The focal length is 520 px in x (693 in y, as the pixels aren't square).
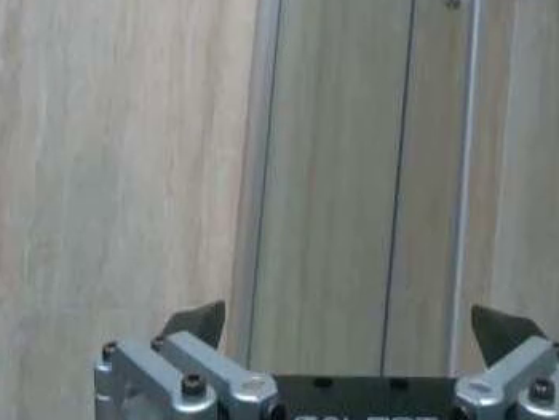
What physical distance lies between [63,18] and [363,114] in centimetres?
48.4

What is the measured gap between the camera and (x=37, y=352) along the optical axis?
868mm

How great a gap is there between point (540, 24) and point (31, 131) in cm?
130.0

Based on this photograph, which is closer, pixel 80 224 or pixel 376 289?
pixel 376 289

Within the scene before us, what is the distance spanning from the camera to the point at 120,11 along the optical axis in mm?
872

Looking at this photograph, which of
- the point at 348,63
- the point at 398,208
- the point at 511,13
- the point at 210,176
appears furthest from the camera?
the point at 511,13

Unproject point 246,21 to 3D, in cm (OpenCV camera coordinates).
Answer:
(-6.1, -27.4, 99.5)

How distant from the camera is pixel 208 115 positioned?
0.973 metres

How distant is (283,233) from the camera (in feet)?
3.110

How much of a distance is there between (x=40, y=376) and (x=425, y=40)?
2.318 ft

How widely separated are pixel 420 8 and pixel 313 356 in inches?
17.24

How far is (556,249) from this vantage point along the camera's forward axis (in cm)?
134.7

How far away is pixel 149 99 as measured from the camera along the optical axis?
0.914 m

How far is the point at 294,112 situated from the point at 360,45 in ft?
0.604

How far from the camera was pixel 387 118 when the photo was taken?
741mm

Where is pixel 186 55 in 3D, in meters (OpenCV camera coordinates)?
(-0.166, -0.210, 0.939)

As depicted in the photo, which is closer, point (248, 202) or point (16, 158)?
point (16, 158)

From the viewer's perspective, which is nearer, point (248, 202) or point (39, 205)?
point (39, 205)

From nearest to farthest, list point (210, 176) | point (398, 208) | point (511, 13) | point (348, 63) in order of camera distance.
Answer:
point (398, 208)
point (348, 63)
point (210, 176)
point (511, 13)

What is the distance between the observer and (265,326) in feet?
3.213

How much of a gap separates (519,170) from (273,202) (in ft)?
2.747

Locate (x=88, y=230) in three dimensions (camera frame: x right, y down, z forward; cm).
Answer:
(-30.9, 2.3, 88.7)

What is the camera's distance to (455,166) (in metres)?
0.670
